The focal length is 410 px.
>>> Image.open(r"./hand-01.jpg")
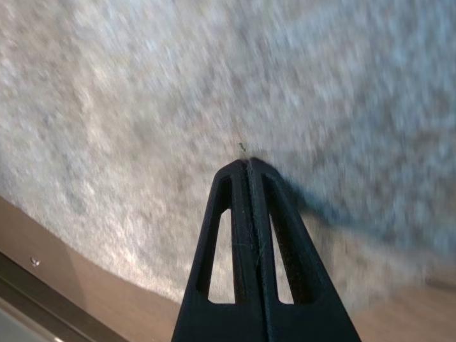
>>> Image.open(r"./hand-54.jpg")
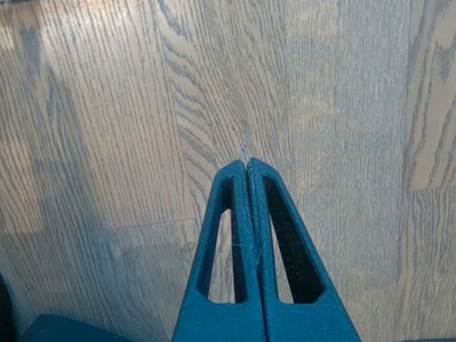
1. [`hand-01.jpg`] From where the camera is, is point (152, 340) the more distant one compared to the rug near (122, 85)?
yes
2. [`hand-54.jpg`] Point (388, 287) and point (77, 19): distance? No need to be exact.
Around 493 millimetres.
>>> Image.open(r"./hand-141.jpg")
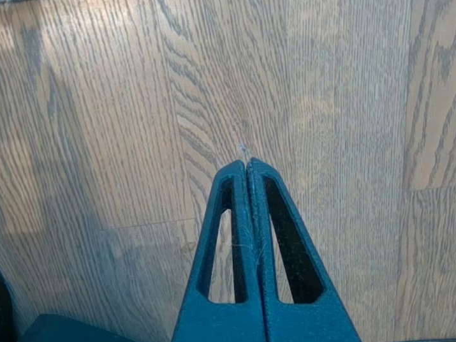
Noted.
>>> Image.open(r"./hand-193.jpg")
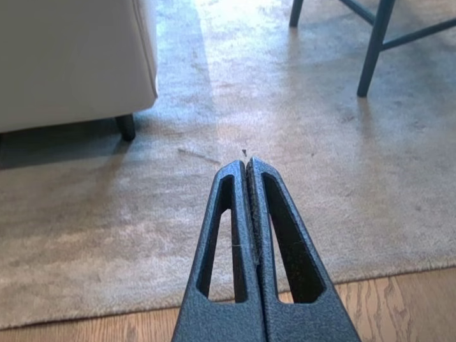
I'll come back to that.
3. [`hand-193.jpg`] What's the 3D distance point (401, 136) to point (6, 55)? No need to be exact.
approx 869 millimetres
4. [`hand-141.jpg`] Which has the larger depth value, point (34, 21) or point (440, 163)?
Point (440, 163) is farther.
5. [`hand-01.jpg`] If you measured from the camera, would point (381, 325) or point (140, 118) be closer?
Looks like point (140, 118).
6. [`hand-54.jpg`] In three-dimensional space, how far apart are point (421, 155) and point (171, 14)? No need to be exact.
Estimated: 316 millimetres.
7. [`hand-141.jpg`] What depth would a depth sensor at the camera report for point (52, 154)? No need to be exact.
It's about 470 millimetres away.
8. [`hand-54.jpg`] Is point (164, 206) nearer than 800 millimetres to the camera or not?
yes
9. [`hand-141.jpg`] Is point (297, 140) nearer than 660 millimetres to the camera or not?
yes
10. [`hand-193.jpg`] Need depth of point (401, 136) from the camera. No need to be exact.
I'd estimate 1002 millimetres.
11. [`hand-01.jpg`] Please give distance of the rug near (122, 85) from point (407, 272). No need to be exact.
approx 122 millimetres
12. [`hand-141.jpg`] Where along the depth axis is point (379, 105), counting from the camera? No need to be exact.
It's about 454 millimetres away.
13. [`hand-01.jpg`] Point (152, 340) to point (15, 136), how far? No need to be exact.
Around 419 millimetres, point to point.
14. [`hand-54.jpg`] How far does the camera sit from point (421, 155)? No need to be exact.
Roughly 476 millimetres from the viewpoint.
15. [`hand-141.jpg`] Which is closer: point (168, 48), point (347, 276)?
It's point (168, 48).
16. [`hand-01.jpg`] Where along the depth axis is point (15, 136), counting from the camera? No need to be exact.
About 221 millimetres.
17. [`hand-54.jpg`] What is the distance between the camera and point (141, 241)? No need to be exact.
515 millimetres, roughly.
